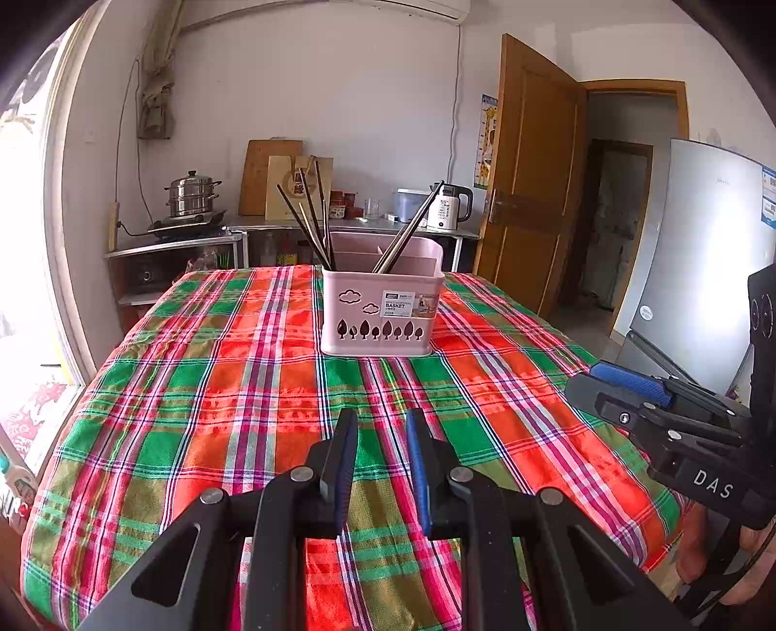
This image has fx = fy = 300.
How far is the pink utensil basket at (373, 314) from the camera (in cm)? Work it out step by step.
Physical size ≈ 13.9 cm
Opposite edges: (323, 294), (439, 295)
Size in the image = √((439 − 323)² + (295 − 294)²) = 116 px
Depth = focal length × physical size ÷ size in the image = 300 × 13.9 ÷ 116 = 35.9 cm
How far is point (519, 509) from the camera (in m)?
0.066
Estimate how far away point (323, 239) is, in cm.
34.6
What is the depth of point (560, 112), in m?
1.152
